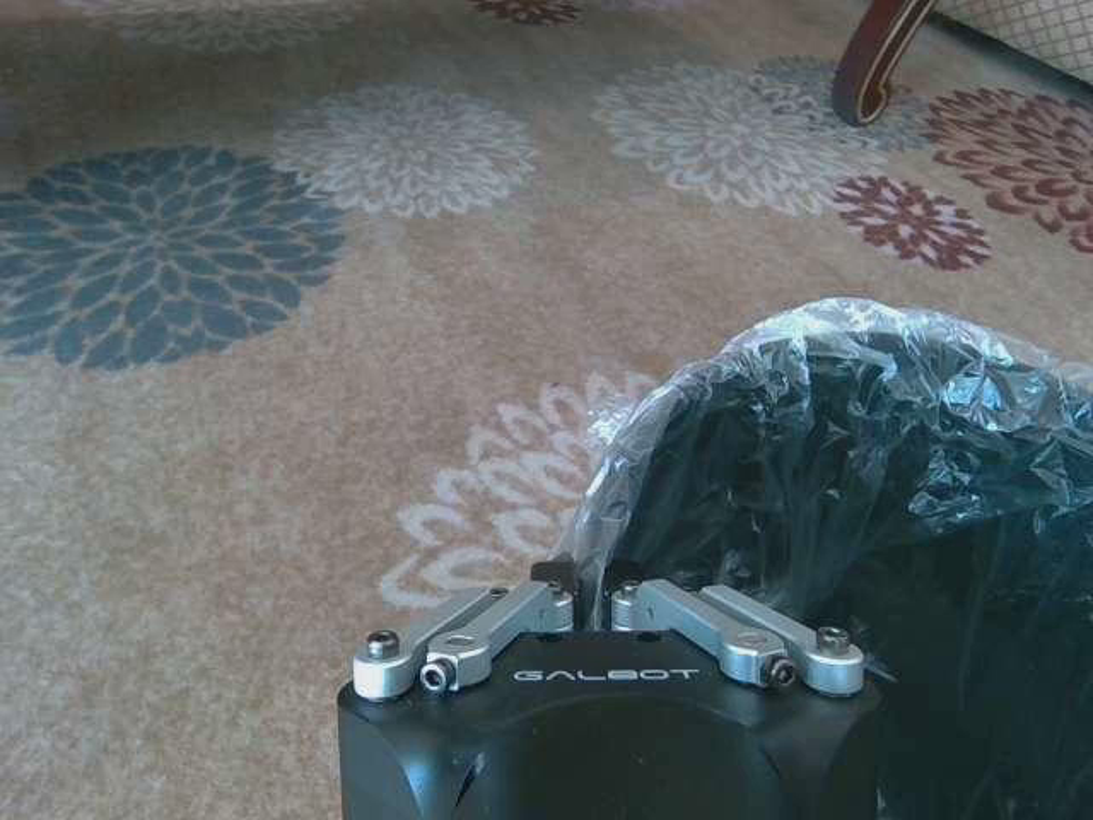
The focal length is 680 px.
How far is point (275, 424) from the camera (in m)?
0.571
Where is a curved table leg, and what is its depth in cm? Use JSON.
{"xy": [885, 38], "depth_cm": 97.8}
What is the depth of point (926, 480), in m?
0.233
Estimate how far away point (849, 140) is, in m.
1.047
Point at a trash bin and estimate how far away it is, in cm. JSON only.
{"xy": [875, 468], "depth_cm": 23.5}
